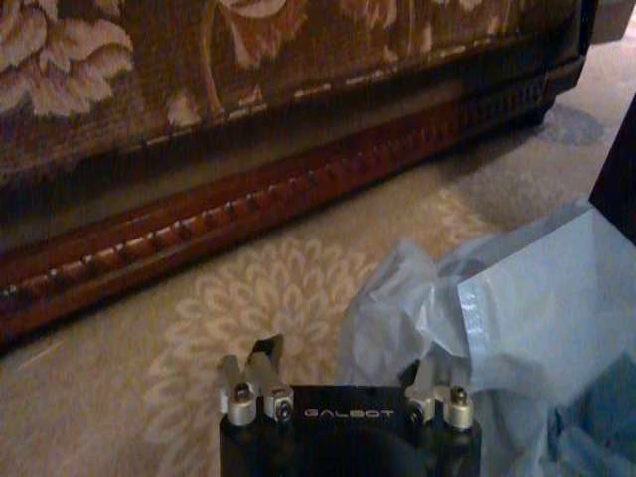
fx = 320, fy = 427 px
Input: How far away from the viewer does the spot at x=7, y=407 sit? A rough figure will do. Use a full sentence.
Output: From the lens, the spot at x=7, y=407 is about 45 centimeters away.
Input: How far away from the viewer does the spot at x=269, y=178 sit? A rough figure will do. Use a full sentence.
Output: From the lens, the spot at x=269, y=178 is about 57 centimeters away.
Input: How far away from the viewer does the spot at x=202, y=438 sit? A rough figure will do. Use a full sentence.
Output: From the lens, the spot at x=202, y=438 is about 43 centimeters away.
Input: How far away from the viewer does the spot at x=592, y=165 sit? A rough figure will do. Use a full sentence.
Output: From the lens, the spot at x=592, y=165 is about 96 centimeters away.
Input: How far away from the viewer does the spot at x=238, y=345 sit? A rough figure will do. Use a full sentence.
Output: From the lens, the spot at x=238, y=345 is about 52 centimeters away.
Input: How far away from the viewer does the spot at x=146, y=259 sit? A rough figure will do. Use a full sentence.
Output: From the lens, the spot at x=146, y=259 is about 49 centimeters away.
